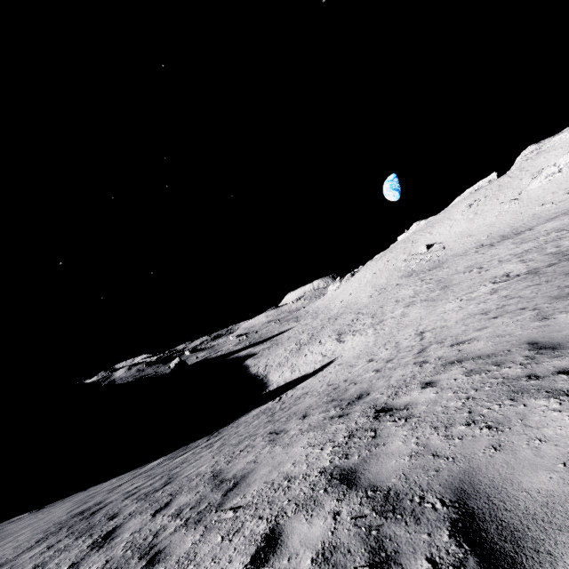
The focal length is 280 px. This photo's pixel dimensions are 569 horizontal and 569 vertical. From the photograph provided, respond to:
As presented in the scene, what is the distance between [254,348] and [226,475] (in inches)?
2688

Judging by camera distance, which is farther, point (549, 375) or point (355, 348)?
point (355, 348)

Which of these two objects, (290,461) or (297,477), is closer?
(297,477)

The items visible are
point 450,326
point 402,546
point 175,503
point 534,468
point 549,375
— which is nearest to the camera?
point 402,546

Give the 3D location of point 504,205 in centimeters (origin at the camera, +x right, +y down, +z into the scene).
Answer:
(3609, -1290, 4666)

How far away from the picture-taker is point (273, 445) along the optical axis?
6.61m

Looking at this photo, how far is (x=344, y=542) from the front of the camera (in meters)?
2.40

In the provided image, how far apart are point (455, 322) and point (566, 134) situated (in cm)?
6447

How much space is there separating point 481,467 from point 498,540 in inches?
32.6

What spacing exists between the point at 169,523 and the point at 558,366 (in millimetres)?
6351

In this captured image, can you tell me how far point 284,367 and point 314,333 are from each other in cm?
1131

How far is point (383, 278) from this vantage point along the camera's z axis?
59.1m

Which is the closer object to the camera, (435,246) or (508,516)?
(508,516)

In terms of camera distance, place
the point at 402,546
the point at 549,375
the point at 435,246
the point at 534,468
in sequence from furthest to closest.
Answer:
the point at 435,246
the point at 549,375
the point at 534,468
the point at 402,546

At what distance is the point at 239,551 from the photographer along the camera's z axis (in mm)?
2973

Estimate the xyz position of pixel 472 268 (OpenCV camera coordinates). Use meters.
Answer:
(18.32, -1.52, 27.72)

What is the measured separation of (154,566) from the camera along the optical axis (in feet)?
11.5

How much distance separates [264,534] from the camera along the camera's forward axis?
306 centimetres

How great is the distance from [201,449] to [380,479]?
1286 centimetres

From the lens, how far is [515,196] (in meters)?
46.6

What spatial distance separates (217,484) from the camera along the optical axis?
568 centimetres

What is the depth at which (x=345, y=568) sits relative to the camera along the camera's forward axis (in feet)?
7.04

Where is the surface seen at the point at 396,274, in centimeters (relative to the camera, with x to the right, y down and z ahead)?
(2195, -201, 5597)
